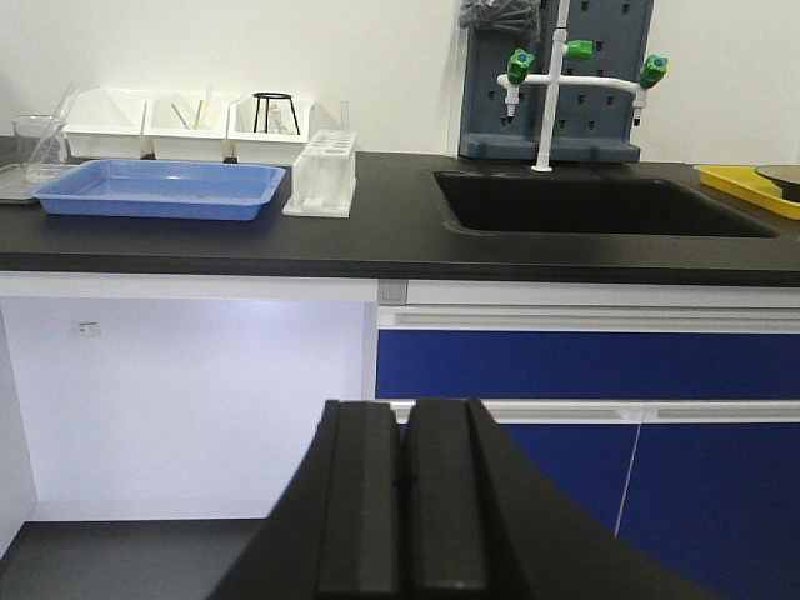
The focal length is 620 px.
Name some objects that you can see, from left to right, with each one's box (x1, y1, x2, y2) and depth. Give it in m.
1. clear beaker: [12, 115, 69, 182], 0.994 m
2. blue plastic tray: [32, 160, 285, 220], 1.027 m
3. white plastic bin: [64, 89, 152, 159], 1.337 m
4. white plastic bin: [144, 92, 235, 161], 1.313 m
5. white plastic bin: [228, 94, 315, 166], 1.233 m
6. white plastic bin: [282, 130, 356, 218], 0.940 m
7. blue cabinet: [376, 330, 800, 399], 0.845 m
8. black sink: [434, 171, 776, 238], 1.312 m
9. white lab faucet: [498, 0, 668, 171], 1.080 m
10. blue cabinet: [620, 422, 800, 600], 0.976 m
11. yellow tray: [695, 165, 800, 220], 1.245 m

